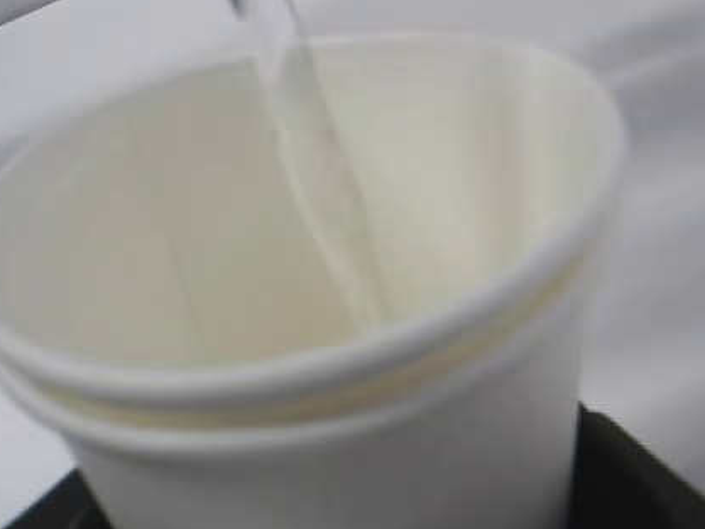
viewer distance to the surface at (313, 4)	478 mm.
camera-to-surface at (425, 193) distance	121 mm.
the surface at (450, 163) depth value	116 mm.
estimated depth of the surface at (327, 370)	66 mm.
camera-to-surface at (153, 97) distance	114 mm.
the surface at (345, 102) z distance from camera	120 mm.
spatial distance the surface at (313, 4) to the surface at (425, 518)	437 mm.
depth of the surface at (425, 518)	78 mm.
